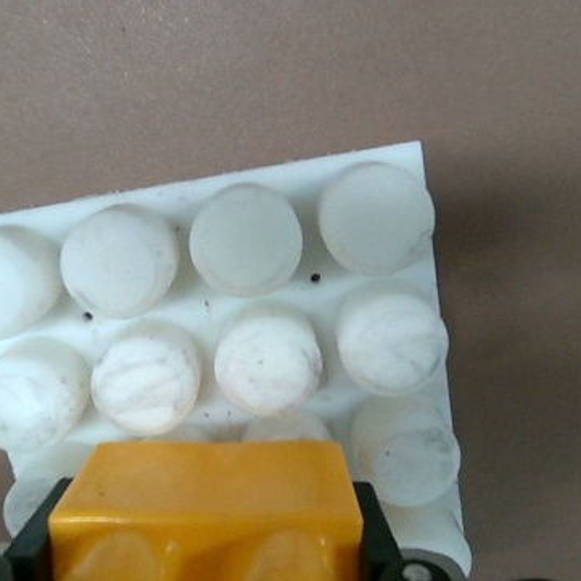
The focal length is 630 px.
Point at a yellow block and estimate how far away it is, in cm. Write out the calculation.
Location: (190, 546)
Endpoints: (52, 547), (358, 547)
Span in the image = 358 - 52 = 306 px
Actual span ≈ 5.7 cm
Depth = focal length * actual span / span in the image = 630 * 5.7 / 306 = 11.7 cm
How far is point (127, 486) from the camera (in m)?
0.124
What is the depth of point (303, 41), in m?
0.155
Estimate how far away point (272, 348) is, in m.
0.140
